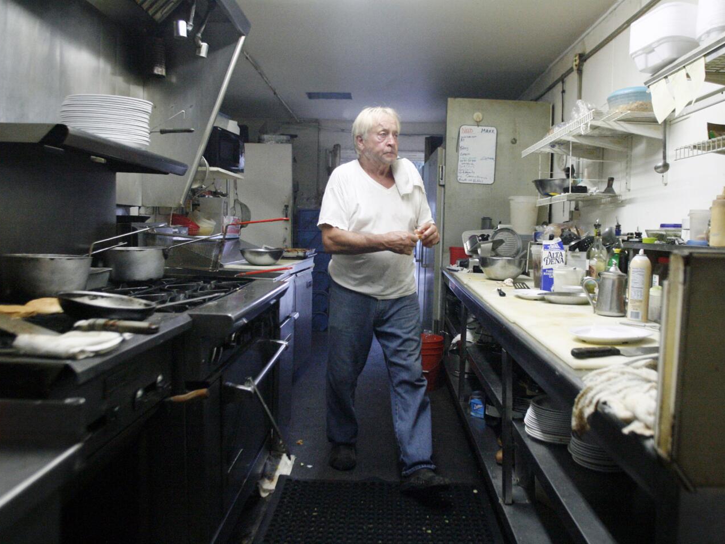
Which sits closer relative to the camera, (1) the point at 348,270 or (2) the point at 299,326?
(1) the point at 348,270

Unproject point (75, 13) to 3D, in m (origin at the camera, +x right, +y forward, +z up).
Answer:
(-1.17, 1.86, 1.05)

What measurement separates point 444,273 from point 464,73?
2.05 m

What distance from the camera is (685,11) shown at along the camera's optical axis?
5.16 ft

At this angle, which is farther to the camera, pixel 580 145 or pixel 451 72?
pixel 451 72

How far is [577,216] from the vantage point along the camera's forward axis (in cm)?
319

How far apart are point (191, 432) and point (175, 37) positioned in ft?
5.91

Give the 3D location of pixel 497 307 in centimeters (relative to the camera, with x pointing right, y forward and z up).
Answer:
(50, 165, -13)

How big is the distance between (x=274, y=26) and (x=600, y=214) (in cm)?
265

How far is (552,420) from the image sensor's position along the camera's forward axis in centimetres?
139

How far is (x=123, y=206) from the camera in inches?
91.6

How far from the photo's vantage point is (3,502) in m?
0.53

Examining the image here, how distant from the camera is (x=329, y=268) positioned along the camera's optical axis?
2.14m

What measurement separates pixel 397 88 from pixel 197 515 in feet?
14.2

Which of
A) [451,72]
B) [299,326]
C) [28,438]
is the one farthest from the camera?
[451,72]

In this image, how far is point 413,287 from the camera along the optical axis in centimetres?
215

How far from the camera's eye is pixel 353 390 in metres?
2.15

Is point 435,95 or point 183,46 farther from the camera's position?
point 435,95

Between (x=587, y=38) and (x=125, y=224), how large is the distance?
323cm

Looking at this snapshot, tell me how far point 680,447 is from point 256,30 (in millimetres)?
3694

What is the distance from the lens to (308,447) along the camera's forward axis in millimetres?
2341

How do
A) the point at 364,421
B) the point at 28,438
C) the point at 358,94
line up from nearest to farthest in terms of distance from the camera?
1. the point at 28,438
2. the point at 364,421
3. the point at 358,94

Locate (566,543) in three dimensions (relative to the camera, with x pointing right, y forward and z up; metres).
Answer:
(0.61, 1.34, -0.82)
